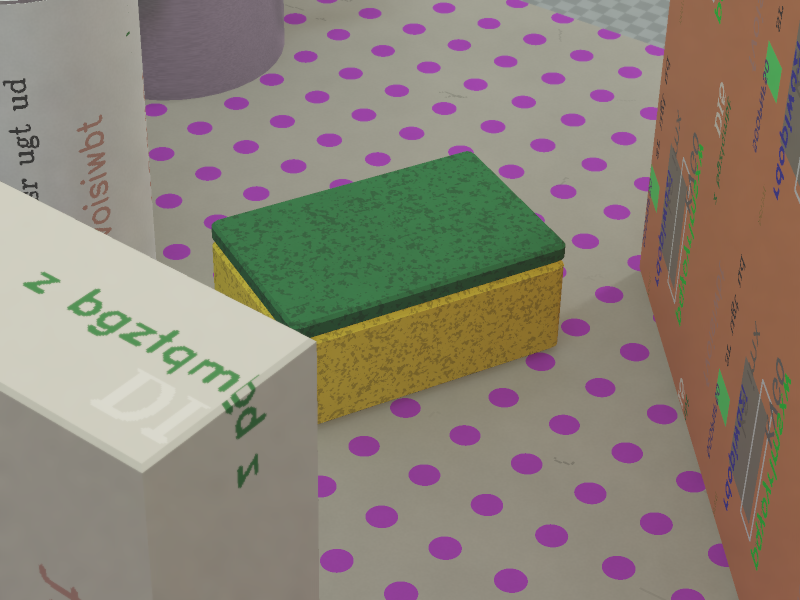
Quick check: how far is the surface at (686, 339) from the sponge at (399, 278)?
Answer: From the surface at (686, 339) to the sponge at (399, 278) it is 0.084 meters.
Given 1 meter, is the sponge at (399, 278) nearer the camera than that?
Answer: yes
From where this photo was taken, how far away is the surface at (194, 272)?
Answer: The camera is separated from the surface at (194, 272) by 0.618 meters.
